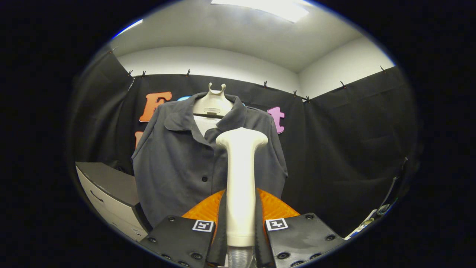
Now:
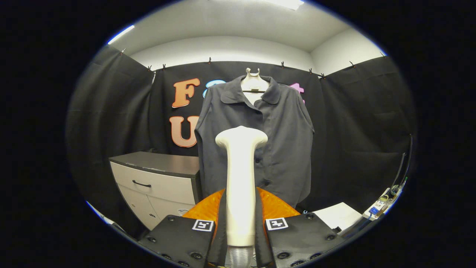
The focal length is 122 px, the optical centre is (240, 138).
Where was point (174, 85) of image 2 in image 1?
[147, 96]
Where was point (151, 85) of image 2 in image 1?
[127, 92]
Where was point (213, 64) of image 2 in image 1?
[190, 78]
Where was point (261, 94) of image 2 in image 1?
[217, 121]
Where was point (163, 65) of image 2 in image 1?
[143, 72]
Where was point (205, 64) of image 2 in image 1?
[183, 77]
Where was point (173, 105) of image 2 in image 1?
[140, 119]
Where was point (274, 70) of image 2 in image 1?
[254, 90]
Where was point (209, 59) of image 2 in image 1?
[188, 72]
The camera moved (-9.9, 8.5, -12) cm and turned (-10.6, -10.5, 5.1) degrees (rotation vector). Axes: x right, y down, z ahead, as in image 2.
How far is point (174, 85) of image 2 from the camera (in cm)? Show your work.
In image 1: (147, 96)
Lens distortion: too large to triangulate
Depth ~ 108.5 cm
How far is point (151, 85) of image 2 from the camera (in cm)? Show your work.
In image 1: (127, 92)
Lens distortion: too large to triangulate
Depth ~ 103.3 cm
